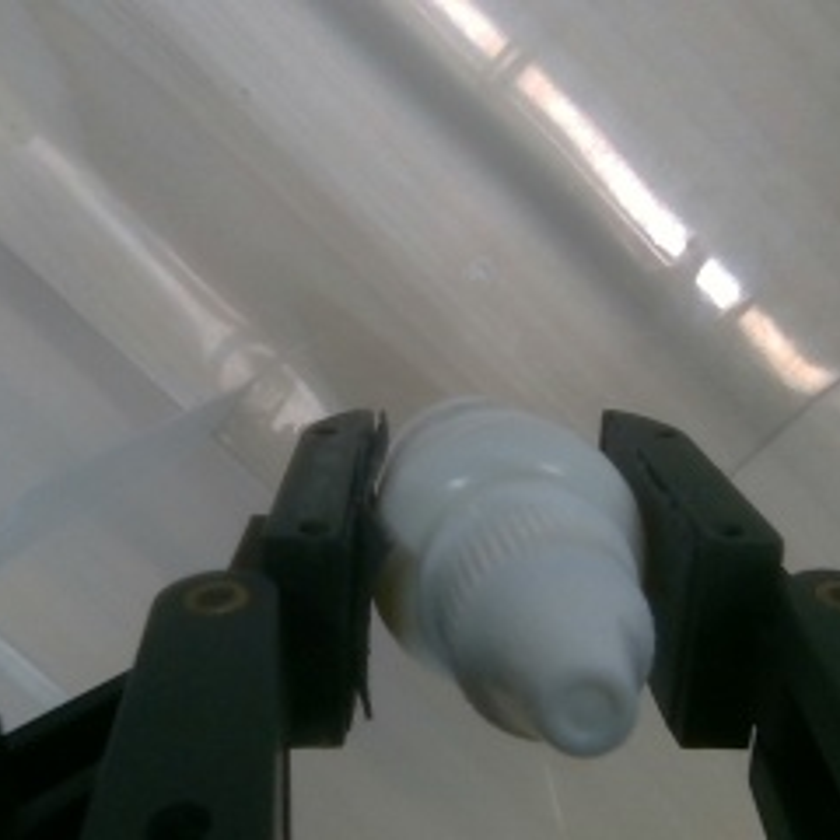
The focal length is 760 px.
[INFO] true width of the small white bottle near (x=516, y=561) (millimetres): 28
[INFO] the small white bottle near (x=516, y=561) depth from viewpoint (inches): 2.8
